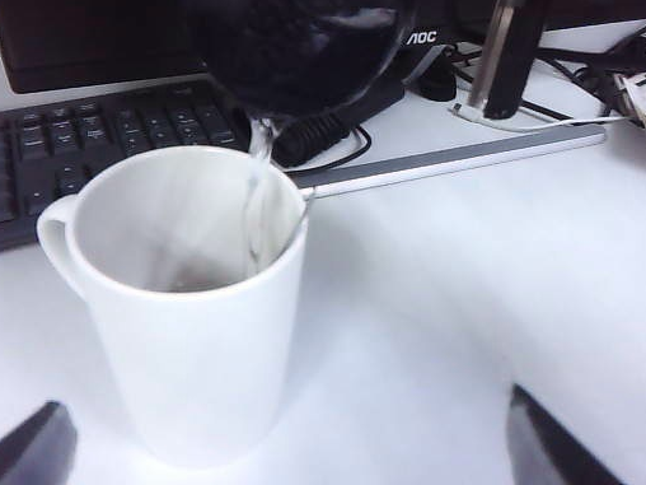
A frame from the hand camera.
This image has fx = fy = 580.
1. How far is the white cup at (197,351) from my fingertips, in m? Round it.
0.11 m.
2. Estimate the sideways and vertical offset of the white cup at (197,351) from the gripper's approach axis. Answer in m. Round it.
Left by 0.04 m, down by 0.07 m.
